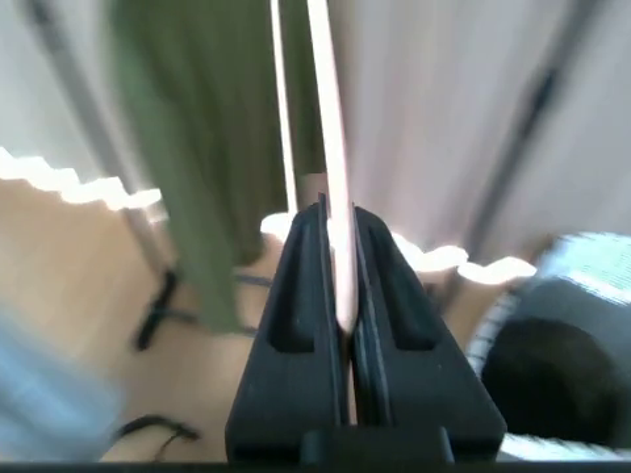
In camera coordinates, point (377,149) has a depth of 38.3 in.
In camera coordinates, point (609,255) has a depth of 31.4 in.
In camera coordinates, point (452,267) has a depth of 49.7 in.
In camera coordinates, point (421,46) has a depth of 29.6 in.
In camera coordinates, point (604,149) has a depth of 34.7 in.
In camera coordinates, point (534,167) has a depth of 37.4 in.
